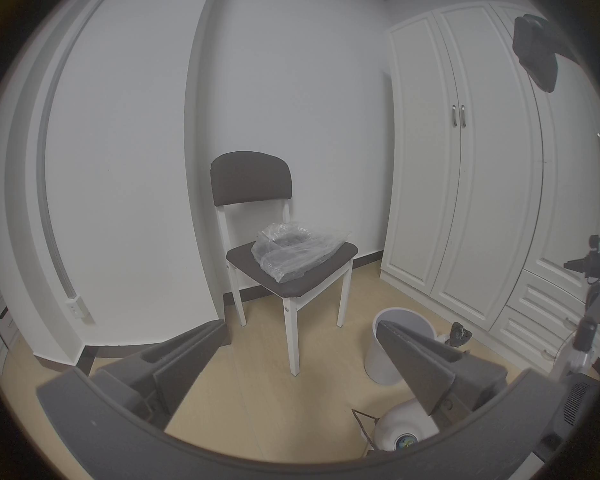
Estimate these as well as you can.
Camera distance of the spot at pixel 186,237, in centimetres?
Around 47.1 cm

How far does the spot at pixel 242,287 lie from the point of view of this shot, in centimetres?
Around 91.9 cm

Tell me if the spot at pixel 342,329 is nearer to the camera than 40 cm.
No

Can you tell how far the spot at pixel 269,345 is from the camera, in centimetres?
Around 66.8 cm

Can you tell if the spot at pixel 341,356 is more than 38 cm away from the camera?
Yes

